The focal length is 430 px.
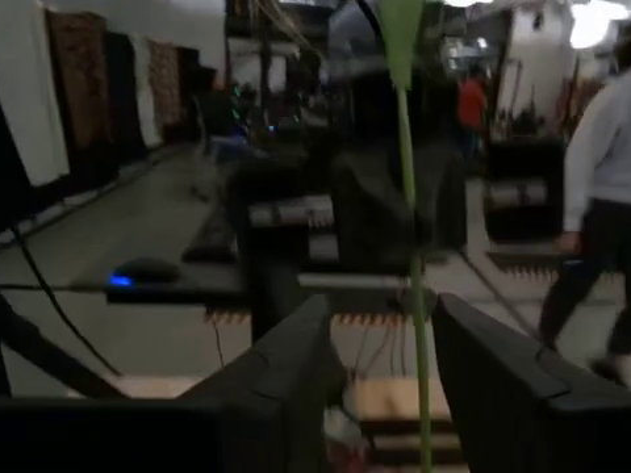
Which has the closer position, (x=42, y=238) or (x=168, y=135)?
(x=42, y=238)

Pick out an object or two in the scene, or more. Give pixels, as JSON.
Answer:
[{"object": "table", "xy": [375, 281]}]

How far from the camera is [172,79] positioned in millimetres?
5017

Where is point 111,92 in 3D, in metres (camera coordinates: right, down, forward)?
(-1.981, -1.402, 4.278)

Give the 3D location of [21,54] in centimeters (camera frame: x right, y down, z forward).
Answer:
(-211.5, -131.5, 321.2)

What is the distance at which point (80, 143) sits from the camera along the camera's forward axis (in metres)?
3.883

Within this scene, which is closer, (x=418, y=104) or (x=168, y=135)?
(x=418, y=104)

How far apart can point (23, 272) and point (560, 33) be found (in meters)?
5.437

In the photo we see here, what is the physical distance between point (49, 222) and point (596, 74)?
5.527m

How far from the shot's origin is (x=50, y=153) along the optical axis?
354.3 centimetres

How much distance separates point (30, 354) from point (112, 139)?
436.2 cm

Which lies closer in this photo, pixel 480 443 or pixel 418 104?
pixel 480 443

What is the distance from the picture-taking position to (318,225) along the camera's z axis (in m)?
0.242

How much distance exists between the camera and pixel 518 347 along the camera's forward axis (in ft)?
0.235

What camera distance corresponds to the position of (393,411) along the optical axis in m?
0.636

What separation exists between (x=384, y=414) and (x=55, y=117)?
3.879m

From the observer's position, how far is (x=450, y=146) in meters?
0.230

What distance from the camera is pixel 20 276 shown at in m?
2.756
